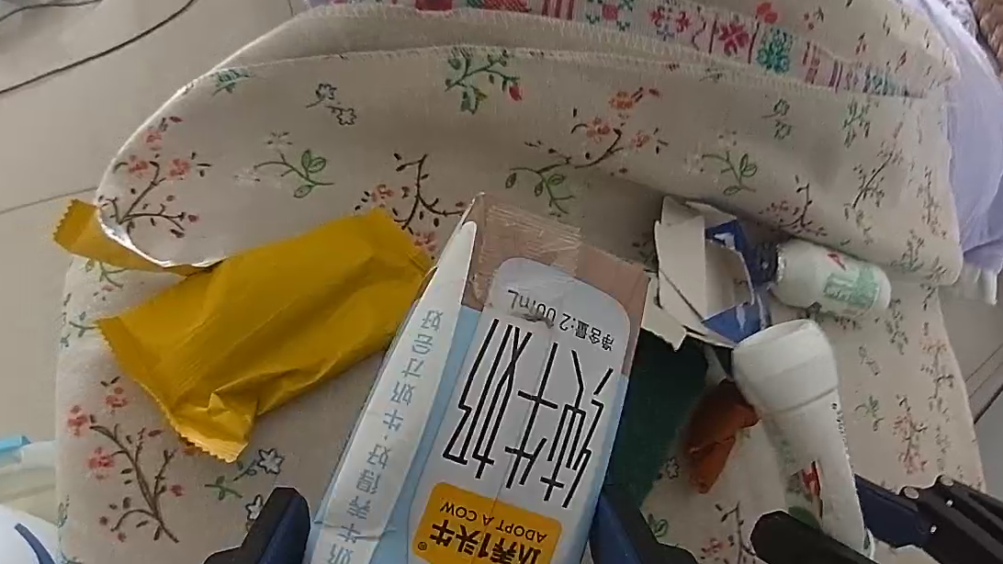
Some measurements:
How wide is the yellow wrapper at 242,336, so I know how far to open the claw? About 5.6 centimetres
I'd like to know the distance between the floral blanket at 543,92 and the yellow wrapper at 242,336. About 14.8 centimetres
